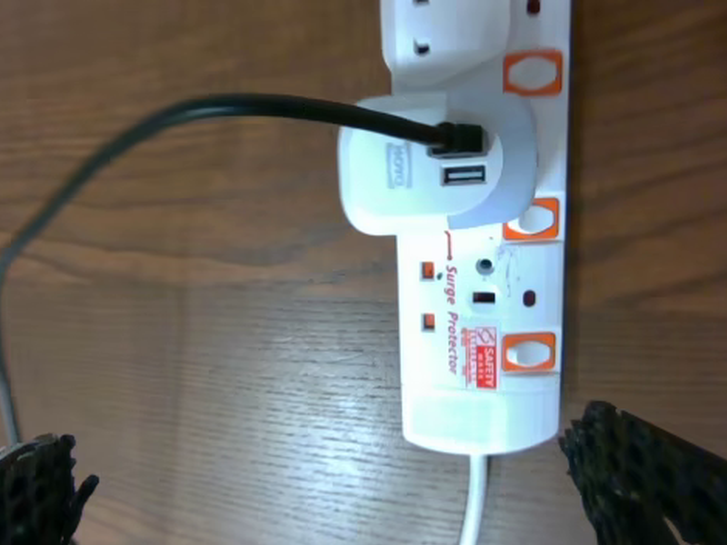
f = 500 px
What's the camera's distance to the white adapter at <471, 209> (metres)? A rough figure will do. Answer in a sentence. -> The z-distance from the camera to the white adapter at <471, 209> is 0.17 m.
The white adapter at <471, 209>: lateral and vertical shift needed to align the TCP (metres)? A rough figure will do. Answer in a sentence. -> To aim the arm at the white adapter at <471, 209>, jog it 0.06 m to the right and 0.02 m up.
